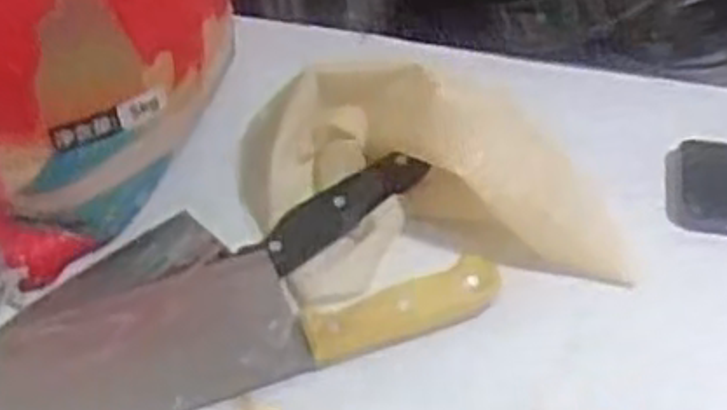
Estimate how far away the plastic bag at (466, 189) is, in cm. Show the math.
Endpoints: (241, 199), (588, 179)
Physical size ~ 20.0 cm
Apparent size = sqrt((588 - 241)**2 + (199 - 179)**2) = 348 px
Focal length ~ 1170 px
Depth = focal length * physical size / apparent size = 1170 * 20.0 / 348 = 67.2 cm
